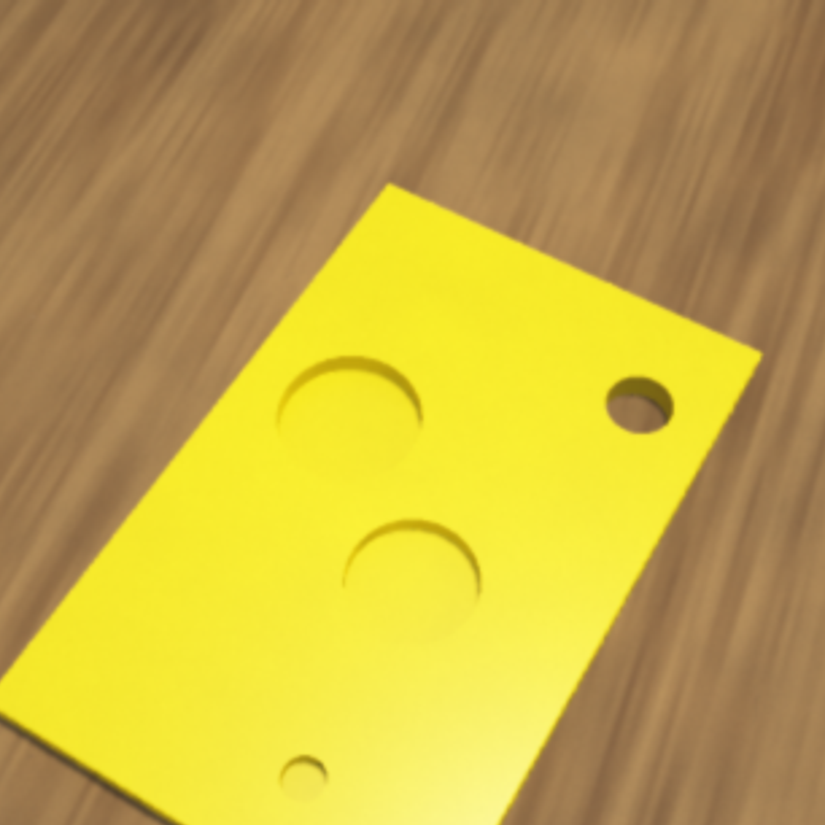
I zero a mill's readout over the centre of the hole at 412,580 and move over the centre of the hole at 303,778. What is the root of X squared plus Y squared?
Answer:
Roughly 2.2 in.
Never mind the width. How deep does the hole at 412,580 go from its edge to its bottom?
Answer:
Roughly 0.2 in.
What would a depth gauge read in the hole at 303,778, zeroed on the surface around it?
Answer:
Roughly 0.2 in.
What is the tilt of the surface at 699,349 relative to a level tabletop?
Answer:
Roughly 0 deg.
